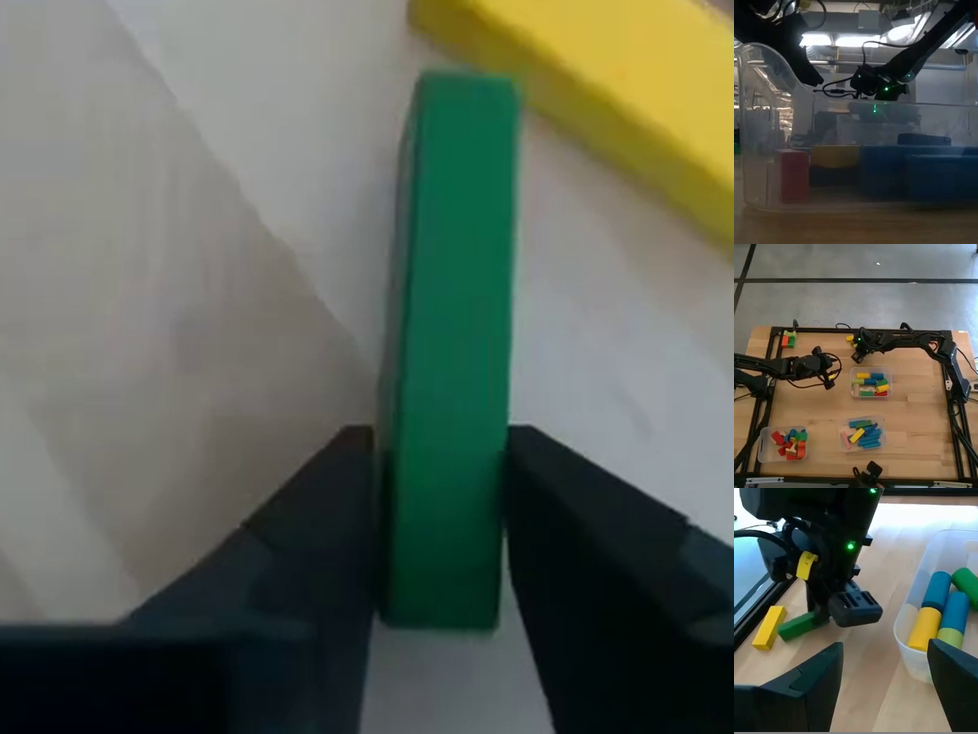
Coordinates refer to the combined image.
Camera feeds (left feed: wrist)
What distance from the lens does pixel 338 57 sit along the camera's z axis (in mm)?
136

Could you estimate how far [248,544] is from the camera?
2.84 inches

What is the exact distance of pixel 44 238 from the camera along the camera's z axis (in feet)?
0.414

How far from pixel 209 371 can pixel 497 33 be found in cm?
7.1

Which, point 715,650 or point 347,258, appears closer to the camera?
point 715,650

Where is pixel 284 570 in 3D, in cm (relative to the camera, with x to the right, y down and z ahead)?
(-0.7, 1.7, 6.6)

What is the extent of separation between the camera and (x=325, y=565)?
0.231 feet

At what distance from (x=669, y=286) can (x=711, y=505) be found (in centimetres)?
3.6

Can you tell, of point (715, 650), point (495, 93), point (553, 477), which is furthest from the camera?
point (495, 93)

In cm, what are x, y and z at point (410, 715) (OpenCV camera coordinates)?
(0.6, 5.1, 11.6)

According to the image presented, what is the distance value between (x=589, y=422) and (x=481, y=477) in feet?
0.112

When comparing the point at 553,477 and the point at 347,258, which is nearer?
the point at 553,477

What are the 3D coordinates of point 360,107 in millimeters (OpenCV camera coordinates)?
(-1, -44, 134)

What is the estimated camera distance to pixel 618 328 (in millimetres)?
130

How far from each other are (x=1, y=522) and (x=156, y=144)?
0.213 feet

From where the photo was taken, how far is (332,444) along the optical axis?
0.100 meters

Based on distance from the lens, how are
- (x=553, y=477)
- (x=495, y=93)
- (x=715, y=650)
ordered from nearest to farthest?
(x=715, y=650) < (x=553, y=477) < (x=495, y=93)

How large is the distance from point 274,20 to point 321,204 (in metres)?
0.035

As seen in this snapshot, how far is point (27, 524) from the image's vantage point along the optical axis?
118 mm

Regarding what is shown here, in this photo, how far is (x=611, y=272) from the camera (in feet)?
0.433

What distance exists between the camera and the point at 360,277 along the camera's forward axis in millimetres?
129

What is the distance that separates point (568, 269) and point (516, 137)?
27mm

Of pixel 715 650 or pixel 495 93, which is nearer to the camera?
pixel 715 650
